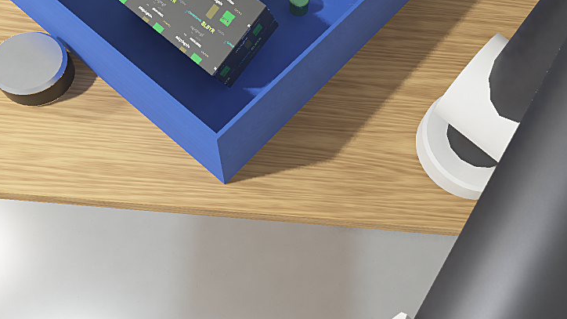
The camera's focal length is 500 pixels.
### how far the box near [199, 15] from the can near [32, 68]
199 millimeters.

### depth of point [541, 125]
229 millimeters.

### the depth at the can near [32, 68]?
588 millimeters.

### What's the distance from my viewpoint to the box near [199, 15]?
577 millimeters.

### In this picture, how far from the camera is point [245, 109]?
484 millimeters.

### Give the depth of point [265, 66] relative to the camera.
642 millimeters.

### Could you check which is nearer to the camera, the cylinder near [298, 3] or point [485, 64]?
Point [485, 64].

